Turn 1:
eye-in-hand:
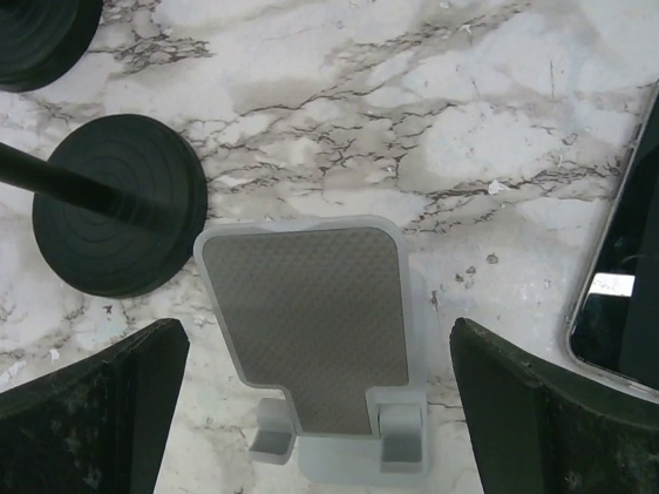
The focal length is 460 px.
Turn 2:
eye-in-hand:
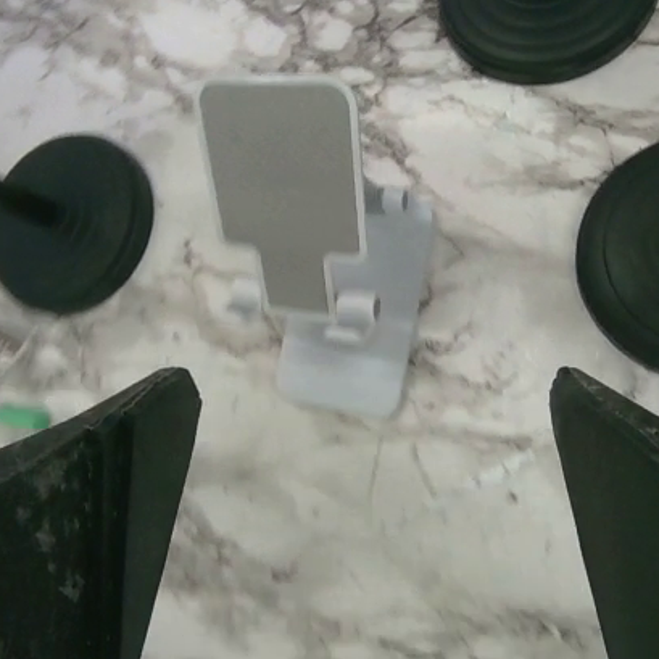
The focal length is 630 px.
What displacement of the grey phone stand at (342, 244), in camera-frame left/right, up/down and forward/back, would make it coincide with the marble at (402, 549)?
2.3 centimetres to the right; 13.6 centimetres down; 5.4 centimetres forward
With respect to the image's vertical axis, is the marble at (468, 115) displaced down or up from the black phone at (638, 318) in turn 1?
up
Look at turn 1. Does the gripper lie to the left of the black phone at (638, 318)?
yes
